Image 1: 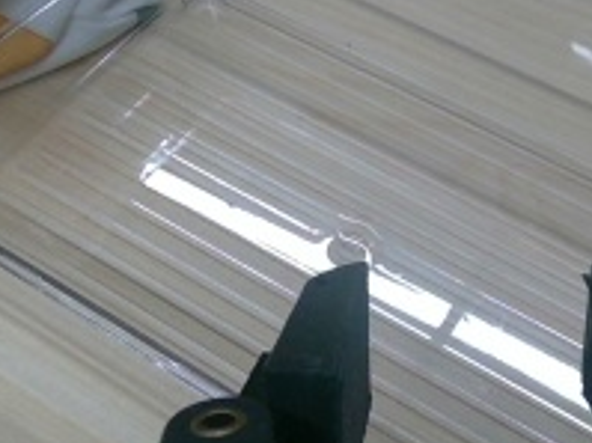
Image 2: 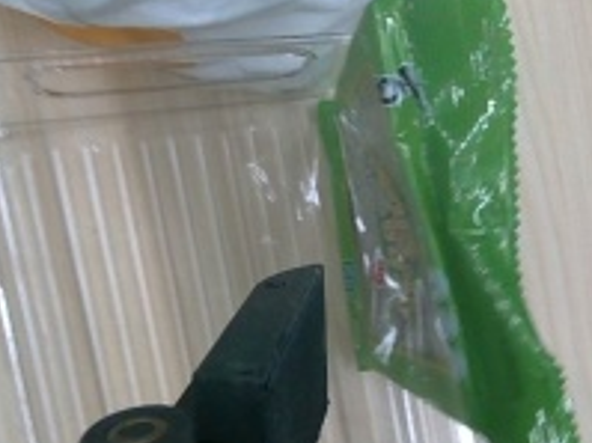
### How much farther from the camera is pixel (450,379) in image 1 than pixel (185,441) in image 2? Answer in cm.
13 cm

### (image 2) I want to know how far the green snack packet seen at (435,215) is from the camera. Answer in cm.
15 cm

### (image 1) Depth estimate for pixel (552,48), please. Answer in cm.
27 cm

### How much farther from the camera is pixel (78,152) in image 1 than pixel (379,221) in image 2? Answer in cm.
7 cm

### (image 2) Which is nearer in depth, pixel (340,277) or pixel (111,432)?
pixel (111,432)

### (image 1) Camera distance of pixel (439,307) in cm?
21 cm

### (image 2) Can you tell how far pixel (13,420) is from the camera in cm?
26 cm

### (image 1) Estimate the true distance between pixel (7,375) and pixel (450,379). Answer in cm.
13 cm

